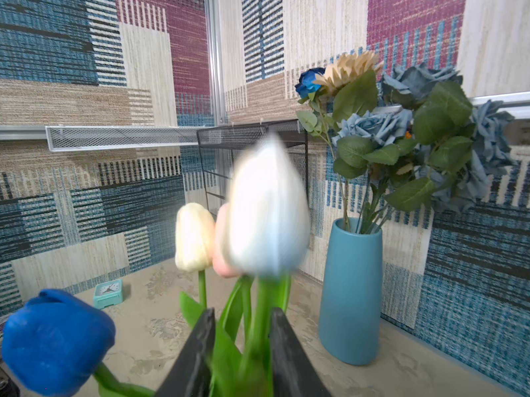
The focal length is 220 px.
If a reach ended at the blue tulip at (59, 339) instead of the cream tulip at (194, 236), which way must the arm go to fix it, right or left?
A: left
B: right
B
Would pushing the blue tulip at (59, 339) to the right, as seen from the camera, move it toward the cream tulip at (194, 236)?
A: yes
B: no
A
Which has less clearance from the photo's bottom edge, the cream tulip at (194, 236) or the blue tulip at (59, 339)?
A: the blue tulip
B: the cream tulip
A
